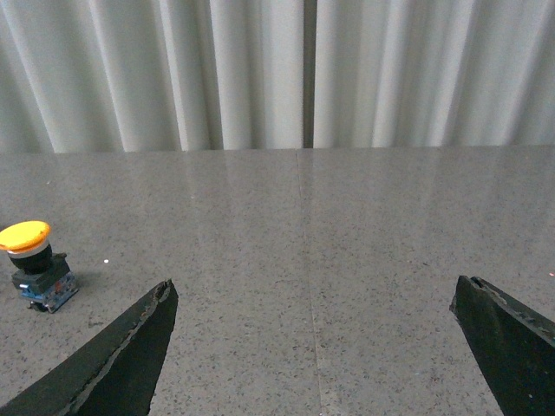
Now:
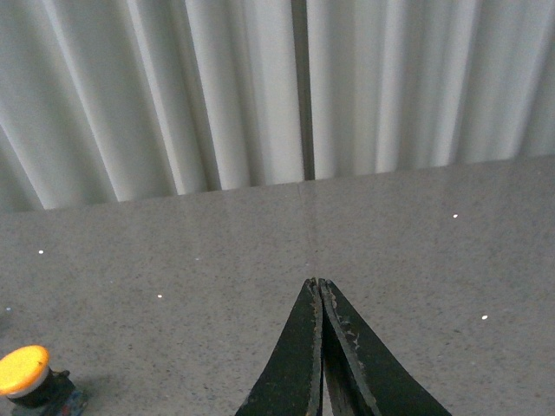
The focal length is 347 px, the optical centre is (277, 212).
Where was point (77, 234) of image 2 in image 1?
[83, 172]
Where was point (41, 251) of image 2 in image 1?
[48, 182]
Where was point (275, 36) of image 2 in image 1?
[284, 2]
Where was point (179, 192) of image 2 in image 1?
[183, 149]
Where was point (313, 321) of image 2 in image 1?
on the gripper
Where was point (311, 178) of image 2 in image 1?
[310, 146]
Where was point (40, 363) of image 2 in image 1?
[42, 232]
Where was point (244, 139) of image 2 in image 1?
[249, 102]
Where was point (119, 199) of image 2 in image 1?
[126, 150]
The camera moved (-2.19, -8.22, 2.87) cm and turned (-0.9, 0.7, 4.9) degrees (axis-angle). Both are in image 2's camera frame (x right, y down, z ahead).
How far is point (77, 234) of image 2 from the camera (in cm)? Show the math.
Same point in image 1: (83, 172)
Lens distortion: small
With the camera's turn undone = (83, 172) rotated by (0.9, -0.7, -4.9) degrees = (74, 183)
Parallax in y = 183 - 234 = -51 px
Pixels from centre = 183 - 212 = -29 px
Depth = (focal length · move down - pixels from centre · move ahead) / parallax = (347 · (-8.22) - (-29) · 2.87) / (-51) = (-2852.34 - (-83.23)) / (-51) = -2769.11 / (-51) = 54.3 cm
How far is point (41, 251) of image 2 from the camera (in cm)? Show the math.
Same point in image 1: (48, 182)
Lens distortion: small
With the camera's turn undone = (48, 182) rotated by (0.9, -0.7, -4.9) degrees = (40, 196)
Parallax in y = 196 - 251 = -55 px
Pixels from centre = 196 - 212 = -16 px
Depth = (focal length · move down - pixels from centre · move ahead) / parallax = (347 · (-8.22) - (-16) · 2.87) / (-55) = (-2852.34 - (-45.92)) / (-55) = -2806.42 / (-55) = 51.0 cm
